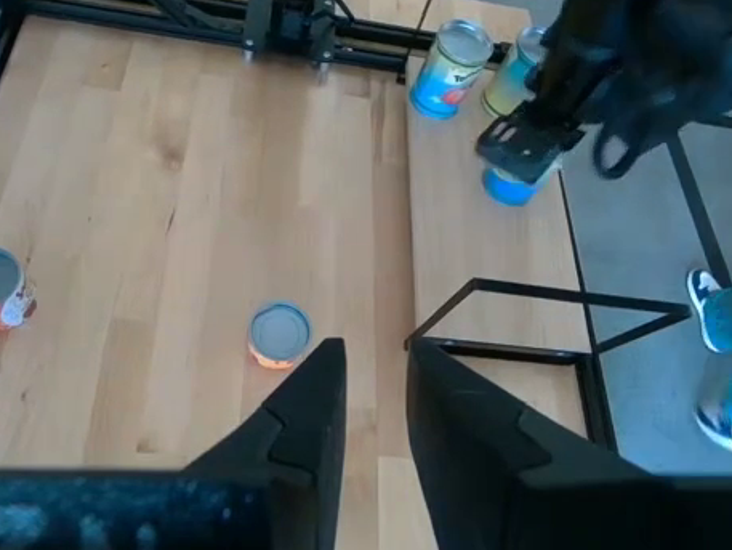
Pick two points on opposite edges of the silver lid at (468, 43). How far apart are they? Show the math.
Physical span ≈ 6.5 cm
Edge pixels: (441, 25), (488, 57)
Span in the image = √((488 − 441)² + (57 − 25)²) = 57 px
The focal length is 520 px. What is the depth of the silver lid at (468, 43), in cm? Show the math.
Distance from the camera = focal length × physical span ÷ span in the image = 520 × 6.5 ÷ 57 = 59.3 cm
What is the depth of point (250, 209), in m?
0.618
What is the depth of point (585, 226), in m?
1.829
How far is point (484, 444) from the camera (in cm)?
6.6
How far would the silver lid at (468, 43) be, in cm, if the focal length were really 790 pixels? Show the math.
Distance from the camera = focal length × physical span ÷ span in the image = 790 × 6.5 ÷ 57 = 90.1 cm
